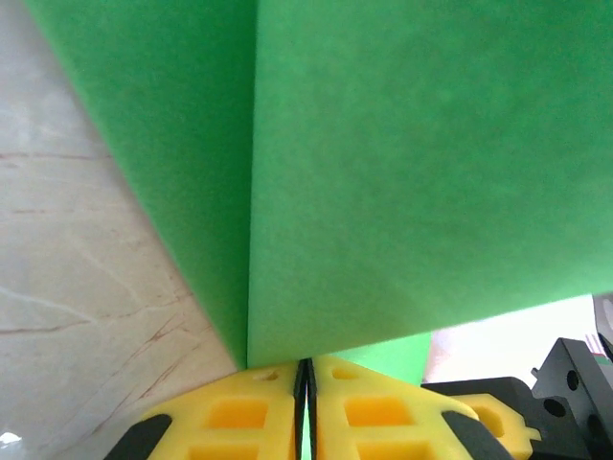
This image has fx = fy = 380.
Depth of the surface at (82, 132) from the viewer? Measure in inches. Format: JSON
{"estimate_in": 1.7}
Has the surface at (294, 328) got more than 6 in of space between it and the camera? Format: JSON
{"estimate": false}
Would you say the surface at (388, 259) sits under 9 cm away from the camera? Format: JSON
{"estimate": true}
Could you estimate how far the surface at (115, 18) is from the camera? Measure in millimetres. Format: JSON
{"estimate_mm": 41}
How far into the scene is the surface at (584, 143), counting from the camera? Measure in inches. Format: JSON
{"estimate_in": 2.0}
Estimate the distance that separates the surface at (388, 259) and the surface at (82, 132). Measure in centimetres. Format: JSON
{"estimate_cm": 4.7}
